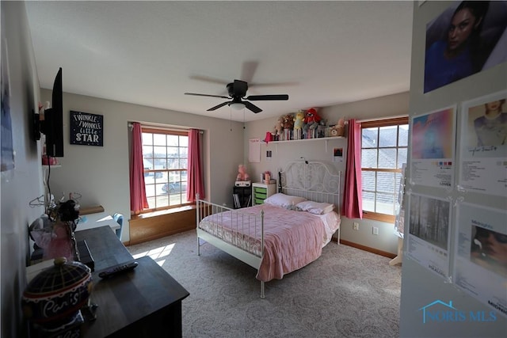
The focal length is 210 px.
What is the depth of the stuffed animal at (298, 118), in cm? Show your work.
Edges: (299, 110), (298, 129)
True size ~ 35.5 cm
Size in pixels = sqrt((299 - 298)**2 + (129 - 110)**2) = 19 px
Depth = focal length * true size / size in pixels = 210 * 35.5 / 19 = 392.4 cm
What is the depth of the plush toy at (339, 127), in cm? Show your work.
Edges: (341, 118), (341, 136)
True size ~ 29.5 cm
Size in pixels = 136 - 118 = 18 px
Depth = focal length * true size / size in pixels = 210 * 29.5 / 18 = 344.2 cm
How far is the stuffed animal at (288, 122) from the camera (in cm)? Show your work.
Edges: (290, 113), (290, 129)
True size ~ 32.0 cm
Size in pixels = 129 - 113 = 16 px
Depth = focal length * true size / size in pixels = 210 * 32.0 / 16 = 420.0 cm
